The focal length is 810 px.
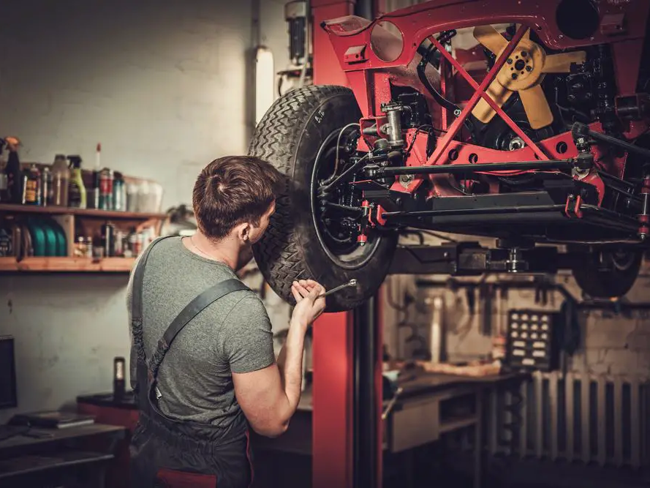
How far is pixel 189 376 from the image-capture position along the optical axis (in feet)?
7.00

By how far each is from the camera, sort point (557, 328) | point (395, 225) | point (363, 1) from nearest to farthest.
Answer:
point (395, 225), point (363, 1), point (557, 328)

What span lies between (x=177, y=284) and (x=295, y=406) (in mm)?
453

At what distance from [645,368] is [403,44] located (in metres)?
4.21

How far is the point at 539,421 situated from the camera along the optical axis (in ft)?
19.7

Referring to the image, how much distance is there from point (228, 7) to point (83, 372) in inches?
113

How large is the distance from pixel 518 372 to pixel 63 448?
3291 millimetres

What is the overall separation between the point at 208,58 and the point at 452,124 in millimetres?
3823

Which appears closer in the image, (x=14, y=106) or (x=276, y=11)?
(x=14, y=106)

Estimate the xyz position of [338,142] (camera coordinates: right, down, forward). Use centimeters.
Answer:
(4, -33, 261)

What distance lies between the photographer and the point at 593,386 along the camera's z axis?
5930 millimetres

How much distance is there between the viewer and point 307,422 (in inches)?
179

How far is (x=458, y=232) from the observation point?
9.27 ft

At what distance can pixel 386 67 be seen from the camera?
2495 millimetres

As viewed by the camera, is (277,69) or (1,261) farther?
(277,69)

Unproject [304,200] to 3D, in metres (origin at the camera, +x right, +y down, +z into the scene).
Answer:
(-0.06, -0.13, 2.45)

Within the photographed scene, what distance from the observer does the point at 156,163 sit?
17.7 ft

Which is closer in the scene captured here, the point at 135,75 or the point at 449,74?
the point at 449,74

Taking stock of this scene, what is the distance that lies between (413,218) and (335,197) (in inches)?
11.8

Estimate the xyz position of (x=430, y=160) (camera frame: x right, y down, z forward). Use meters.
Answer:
(0.31, -0.25, 2.42)

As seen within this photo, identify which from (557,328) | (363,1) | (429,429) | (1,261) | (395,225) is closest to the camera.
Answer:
(395,225)

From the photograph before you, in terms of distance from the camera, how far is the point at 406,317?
6.97 meters

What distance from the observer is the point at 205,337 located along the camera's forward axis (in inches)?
81.4
